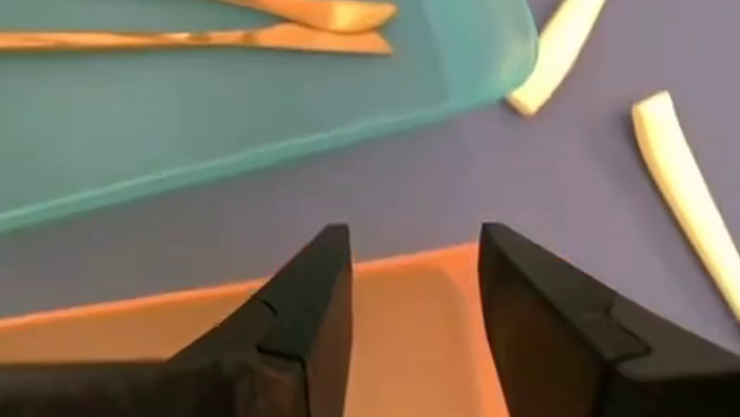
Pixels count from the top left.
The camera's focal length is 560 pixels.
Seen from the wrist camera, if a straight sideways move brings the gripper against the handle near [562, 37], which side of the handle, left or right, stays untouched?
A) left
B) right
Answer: B
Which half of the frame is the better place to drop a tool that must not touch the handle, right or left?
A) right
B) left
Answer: B
